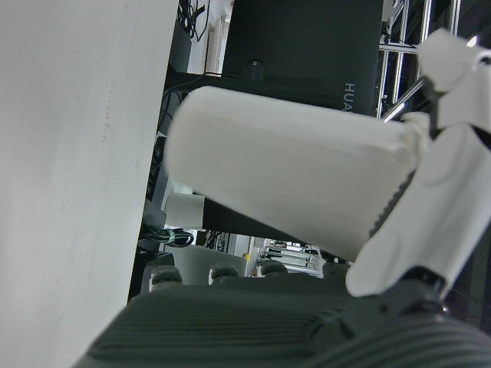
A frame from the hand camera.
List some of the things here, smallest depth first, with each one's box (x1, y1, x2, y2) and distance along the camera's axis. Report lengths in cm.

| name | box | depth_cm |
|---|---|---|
| black cable | [142, 228, 194, 248] | 64.8 |
| black monitor | [222, 0, 383, 115] | 70.2 |
| black cable | [189, 0, 199, 39] | 79.1 |

